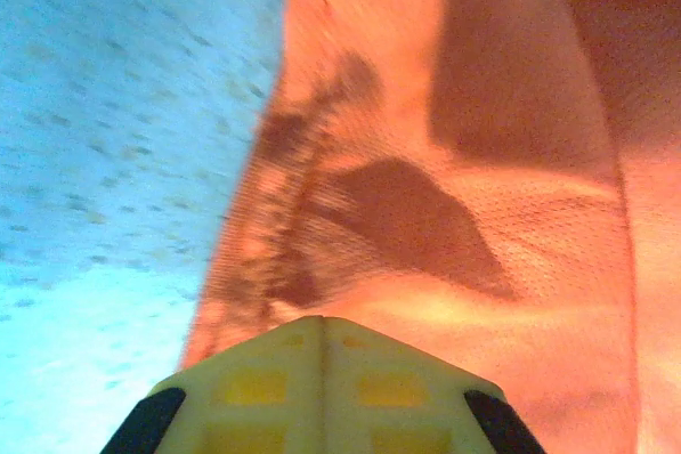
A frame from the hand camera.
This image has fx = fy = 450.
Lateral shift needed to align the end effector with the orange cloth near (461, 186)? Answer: 3.4 centimeters right.
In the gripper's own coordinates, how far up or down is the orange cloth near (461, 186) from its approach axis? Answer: 2.2 centimeters up.
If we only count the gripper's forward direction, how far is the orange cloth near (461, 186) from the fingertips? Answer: 2.9 centimeters.
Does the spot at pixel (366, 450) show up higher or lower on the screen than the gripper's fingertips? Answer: Lower.
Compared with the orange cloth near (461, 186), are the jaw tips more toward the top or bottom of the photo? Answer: Bottom.
